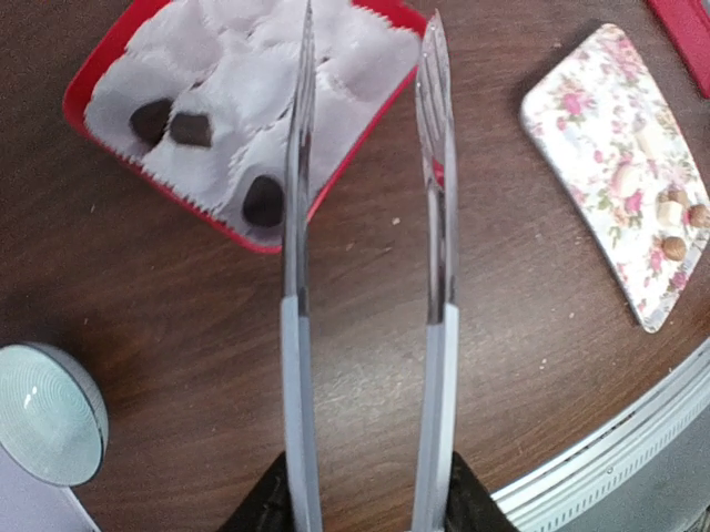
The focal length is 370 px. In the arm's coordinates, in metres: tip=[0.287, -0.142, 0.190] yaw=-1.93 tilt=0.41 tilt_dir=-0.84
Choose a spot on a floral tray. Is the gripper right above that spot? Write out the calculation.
Floral tray: at (597, 116)
Spot straight below the gripper: (319, 334)
Gap right in the image ≈ 0.266 m
Gap up in the image ≈ 0.202 m
Image right, in the arm's axes = (cos(yaw), sin(yaw)) = (cos(-1.93), sin(-1.93)) = (-0.352, -0.936)
Image up, in the arm's axes = (-sin(yaw), cos(yaw)) = (0.936, -0.352)
Move = gap right × image right + gap up × image up = 0.266 × (-0.352, -0.936) + 0.202 × (0.936, -0.352) = (0.095, -0.320) m
New position = tip + move = (0.287, -0.142) + (0.095, -0.320) = (0.382, -0.462) m
Length of the move = √(0.095² + (-0.320)²) = 0.334 m
Lined up (within 0.02 m)? 0.334 ≥ 0.02, so no
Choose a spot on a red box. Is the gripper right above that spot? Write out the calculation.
Red box: at (403, 17)
Spot straight below the gripper: (319, 334)
Gap right in the image ≈ 0.047 m
Gap up in the image ≈ 0.222 m
Image right, in the arm's axes = (cos(yaw), sin(yaw)) = (cos(-1.93), sin(-1.93)) = (-0.352, -0.936)
Image up, in the arm's axes = (-sin(yaw), cos(yaw)) = (0.936, -0.352)
Move = gap right × image right + gap up × image up = 0.047 × (-0.352, -0.936) + 0.222 × (0.936, -0.352) = (0.191, -0.122) m
New position = tip + move = (0.287, -0.142) + (0.191, -0.122) = (0.478, -0.264) m
Length of the move = √(0.191² + (-0.122)²) = 0.227 m
Lined up (within 0.02 m)? 0.227 ≥ 0.02, so no
